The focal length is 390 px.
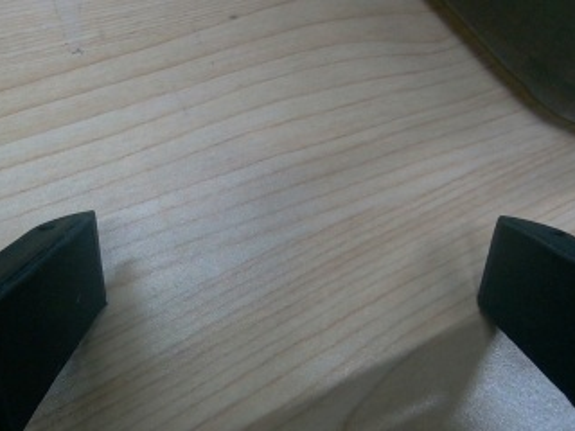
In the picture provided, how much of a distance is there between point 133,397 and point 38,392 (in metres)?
0.029

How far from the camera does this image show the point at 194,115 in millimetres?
121

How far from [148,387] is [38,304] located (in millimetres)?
38

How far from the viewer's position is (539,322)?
7.7 centimetres

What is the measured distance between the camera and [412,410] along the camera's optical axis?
0.304 ft

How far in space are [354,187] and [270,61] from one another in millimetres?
53

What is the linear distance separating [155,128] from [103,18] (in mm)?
54

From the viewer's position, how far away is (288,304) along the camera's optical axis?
0.330ft

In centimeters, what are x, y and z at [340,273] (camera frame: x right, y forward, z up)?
(1.4, 10.5, -1.5)

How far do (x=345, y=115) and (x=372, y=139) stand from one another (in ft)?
0.037

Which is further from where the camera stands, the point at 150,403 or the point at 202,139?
the point at 202,139

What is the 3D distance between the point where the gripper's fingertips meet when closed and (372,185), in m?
0.029

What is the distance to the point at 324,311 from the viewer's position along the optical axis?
0.330ft

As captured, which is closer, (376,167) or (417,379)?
(417,379)

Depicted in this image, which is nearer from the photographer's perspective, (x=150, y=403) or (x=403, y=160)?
(x=150, y=403)

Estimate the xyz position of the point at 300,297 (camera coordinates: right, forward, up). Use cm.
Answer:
(0.3, 10.1, -2.1)

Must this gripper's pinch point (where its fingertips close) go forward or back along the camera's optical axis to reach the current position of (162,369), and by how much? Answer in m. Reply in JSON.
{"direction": "back", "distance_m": 0.023}

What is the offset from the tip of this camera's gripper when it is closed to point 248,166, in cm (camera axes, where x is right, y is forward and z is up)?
(-1.2, 0.2, 2.2)

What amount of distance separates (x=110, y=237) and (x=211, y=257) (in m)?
0.028

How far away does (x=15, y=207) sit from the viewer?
104mm

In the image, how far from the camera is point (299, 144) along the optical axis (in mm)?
119

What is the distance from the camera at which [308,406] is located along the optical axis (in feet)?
0.298

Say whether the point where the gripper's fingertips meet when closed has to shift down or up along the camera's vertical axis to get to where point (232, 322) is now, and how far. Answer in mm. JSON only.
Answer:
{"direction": "down", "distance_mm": 19}

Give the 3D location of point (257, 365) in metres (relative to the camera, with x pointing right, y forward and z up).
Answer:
(-0.007, 0.094, -0.036)

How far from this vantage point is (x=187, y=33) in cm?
13.4
